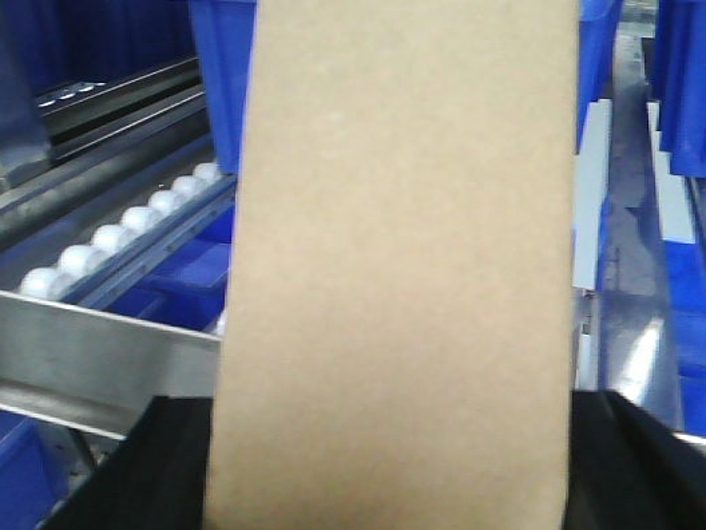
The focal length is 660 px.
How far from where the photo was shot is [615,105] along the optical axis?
71.6cm

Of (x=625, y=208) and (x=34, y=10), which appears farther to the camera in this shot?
(x=34, y=10)

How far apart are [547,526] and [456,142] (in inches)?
2.09

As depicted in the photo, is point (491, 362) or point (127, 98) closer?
point (491, 362)

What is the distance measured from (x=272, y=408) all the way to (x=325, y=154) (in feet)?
0.116

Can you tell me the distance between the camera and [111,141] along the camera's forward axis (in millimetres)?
659

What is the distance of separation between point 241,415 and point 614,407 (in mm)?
55

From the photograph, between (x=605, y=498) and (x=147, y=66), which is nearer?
(x=605, y=498)

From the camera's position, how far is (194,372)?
15.04 inches

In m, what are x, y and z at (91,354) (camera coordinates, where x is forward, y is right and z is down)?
(0.406, -0.157, 0.053)

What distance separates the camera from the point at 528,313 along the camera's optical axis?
8.8 centimetres

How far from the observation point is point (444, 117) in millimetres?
91

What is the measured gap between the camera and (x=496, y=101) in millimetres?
91

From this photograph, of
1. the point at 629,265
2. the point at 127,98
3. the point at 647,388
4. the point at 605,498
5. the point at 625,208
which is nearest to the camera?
the point at 605,498

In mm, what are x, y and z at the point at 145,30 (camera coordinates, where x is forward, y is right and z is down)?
(880, -272, -308)

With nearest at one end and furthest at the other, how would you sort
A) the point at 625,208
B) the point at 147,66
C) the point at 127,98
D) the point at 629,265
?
the point at 629,265, the point at 625,208, the point at 127,98, the point at 147,66

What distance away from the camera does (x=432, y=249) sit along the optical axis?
0.289ft

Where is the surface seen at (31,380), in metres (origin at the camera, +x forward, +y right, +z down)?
(0.437, -0.206, 0.074)

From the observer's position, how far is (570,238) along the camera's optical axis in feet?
0.296

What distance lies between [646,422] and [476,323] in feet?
0.095

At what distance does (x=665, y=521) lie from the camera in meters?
0.080

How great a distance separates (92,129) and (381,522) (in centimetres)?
71.3

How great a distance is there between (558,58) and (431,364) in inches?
1.86
